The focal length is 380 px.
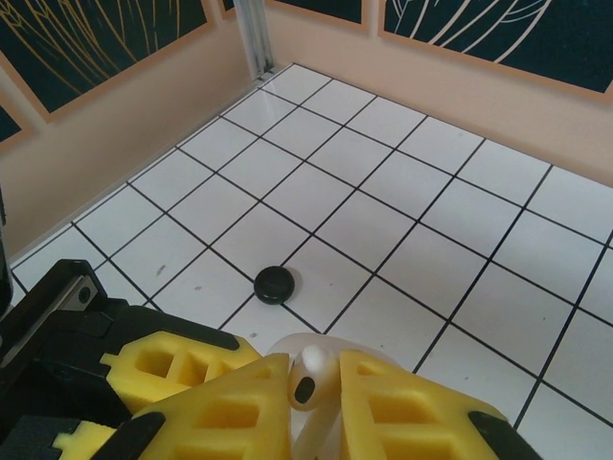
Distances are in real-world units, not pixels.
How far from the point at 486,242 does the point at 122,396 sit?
461 mm

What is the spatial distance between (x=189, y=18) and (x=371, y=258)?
0.515 metres

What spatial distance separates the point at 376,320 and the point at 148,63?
54.6cm

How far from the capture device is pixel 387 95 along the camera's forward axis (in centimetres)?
66.1

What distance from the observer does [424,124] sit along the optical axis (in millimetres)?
613

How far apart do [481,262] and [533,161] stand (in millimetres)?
200

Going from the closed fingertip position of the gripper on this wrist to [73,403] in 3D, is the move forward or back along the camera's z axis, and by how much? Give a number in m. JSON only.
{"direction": "forward", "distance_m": 0.023}

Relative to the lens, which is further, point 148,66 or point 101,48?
point 148,66

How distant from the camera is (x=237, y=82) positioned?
2.564 feet

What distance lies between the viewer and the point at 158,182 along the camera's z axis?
0.596 metres

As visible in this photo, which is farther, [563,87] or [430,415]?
[563,87]

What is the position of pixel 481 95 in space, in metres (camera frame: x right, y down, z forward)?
(0.255, -0.202, 0.548)

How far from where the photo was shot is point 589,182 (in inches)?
20.06

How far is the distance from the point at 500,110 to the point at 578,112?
0.096 m

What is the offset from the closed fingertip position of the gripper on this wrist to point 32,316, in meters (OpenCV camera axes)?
(-0.090, -0.008, 0.027)

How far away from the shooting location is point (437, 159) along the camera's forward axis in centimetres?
56.5

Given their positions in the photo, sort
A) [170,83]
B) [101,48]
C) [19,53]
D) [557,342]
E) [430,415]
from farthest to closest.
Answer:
[170,83]
[101,48]
[19,53]
[557,342]
[430,415]

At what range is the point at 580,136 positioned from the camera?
49.5cm

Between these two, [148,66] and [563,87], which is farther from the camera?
[148,66]

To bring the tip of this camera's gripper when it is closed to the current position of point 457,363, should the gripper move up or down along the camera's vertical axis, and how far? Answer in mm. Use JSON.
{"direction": "down", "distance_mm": 101}

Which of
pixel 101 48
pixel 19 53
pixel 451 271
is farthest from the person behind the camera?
pixel 101 48

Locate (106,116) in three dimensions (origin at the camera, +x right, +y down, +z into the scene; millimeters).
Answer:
(-322, -190, 607)

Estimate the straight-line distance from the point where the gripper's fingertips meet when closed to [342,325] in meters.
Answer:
0.346

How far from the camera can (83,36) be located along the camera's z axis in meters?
0.532

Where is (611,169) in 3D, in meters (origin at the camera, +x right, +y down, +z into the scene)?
(0.406, -0.086, 0.498)

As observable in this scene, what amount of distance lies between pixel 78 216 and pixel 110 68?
0.233 meters

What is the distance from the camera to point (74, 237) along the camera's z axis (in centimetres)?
54.8
